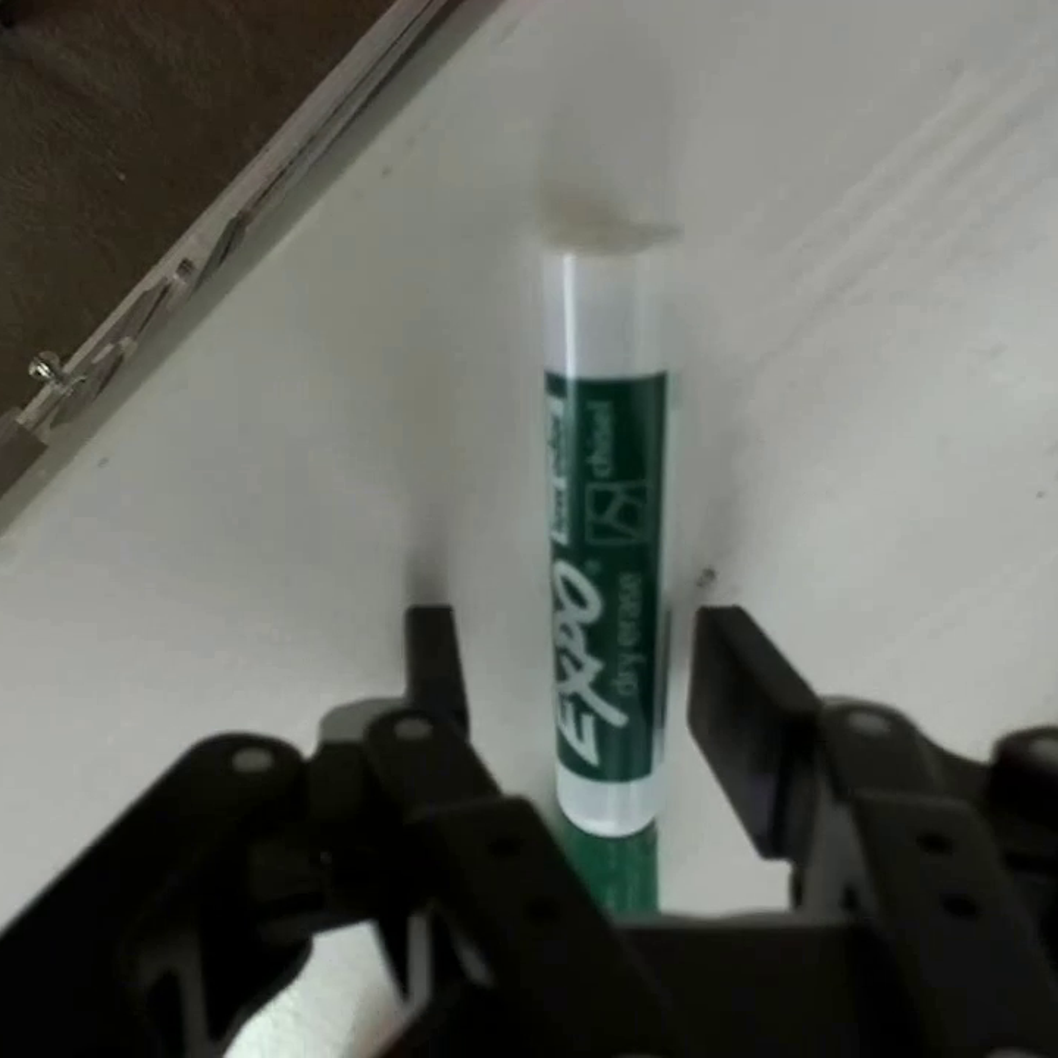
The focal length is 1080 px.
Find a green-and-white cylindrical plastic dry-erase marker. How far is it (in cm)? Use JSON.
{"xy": [604, 379], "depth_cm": 13.9}
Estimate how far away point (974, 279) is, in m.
0.155
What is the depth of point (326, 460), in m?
0.159
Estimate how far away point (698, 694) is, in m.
0.166
